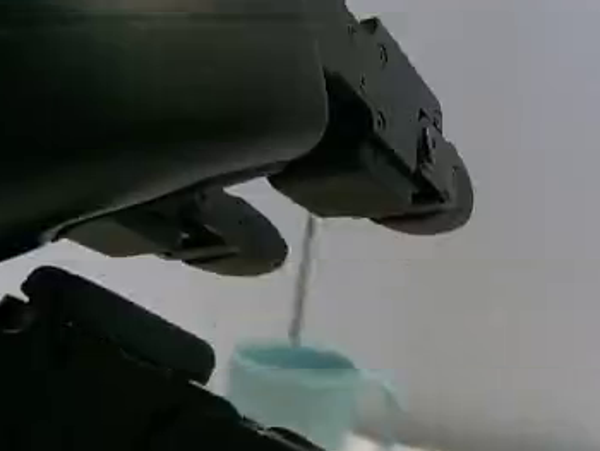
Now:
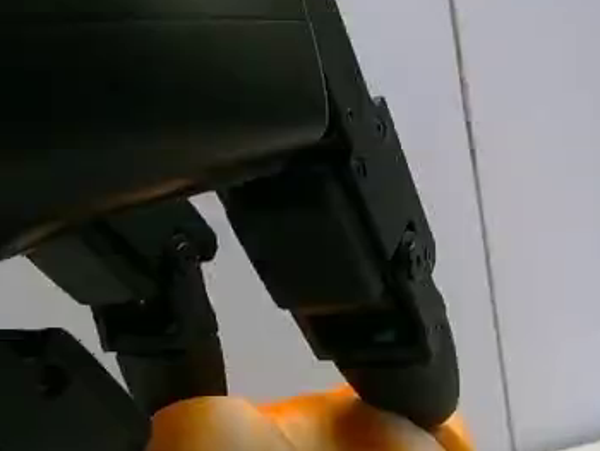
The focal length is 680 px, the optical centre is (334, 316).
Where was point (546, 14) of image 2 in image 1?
out of view
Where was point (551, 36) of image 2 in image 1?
out of view
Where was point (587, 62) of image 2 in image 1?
out of view
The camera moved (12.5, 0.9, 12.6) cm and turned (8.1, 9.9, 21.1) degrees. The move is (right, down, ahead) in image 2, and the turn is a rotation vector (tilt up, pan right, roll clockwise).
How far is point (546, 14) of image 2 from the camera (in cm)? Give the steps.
Match in image 1: out of view, so can't triangulate
Estimated depth: about 45.9 cm
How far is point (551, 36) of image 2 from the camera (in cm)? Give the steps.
Match in image 1: out of view, so can't triangulate
Estimated depth: about 46.1 cm
